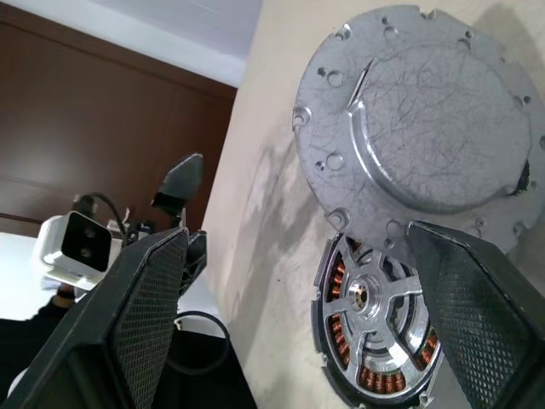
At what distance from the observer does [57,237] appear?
0.237 meters

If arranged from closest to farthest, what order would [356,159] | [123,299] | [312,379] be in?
[123,299] → [356,159] → [312,379]

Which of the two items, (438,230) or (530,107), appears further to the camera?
(530,107)

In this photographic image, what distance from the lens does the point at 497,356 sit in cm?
6.3

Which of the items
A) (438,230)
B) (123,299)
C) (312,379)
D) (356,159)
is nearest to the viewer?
(123,299)

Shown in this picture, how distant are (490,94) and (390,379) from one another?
0.123 metres

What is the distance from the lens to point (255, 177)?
0.474 metres

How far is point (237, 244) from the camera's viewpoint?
489 millimetres

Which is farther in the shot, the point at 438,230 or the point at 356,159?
the point at 356,159

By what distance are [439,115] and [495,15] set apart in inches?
3.85

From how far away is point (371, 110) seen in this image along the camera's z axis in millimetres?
103

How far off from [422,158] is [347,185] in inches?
0.92

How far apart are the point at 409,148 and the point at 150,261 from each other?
7.9 cm

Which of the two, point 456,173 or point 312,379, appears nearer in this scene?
point 456,173

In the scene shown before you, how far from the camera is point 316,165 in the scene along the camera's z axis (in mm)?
107

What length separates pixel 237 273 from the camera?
459 mm

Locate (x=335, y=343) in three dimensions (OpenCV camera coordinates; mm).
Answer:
(38, 79, 187)

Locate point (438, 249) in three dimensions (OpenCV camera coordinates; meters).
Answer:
(0.043, 0.012, 0.084)

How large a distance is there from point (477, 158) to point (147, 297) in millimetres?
108

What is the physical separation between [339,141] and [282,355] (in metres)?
0.239

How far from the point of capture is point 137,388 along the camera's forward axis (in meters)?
0.066

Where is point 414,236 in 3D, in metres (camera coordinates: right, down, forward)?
(0.041, 0.009, 0.094)

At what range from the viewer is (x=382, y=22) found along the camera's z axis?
0.384 ft
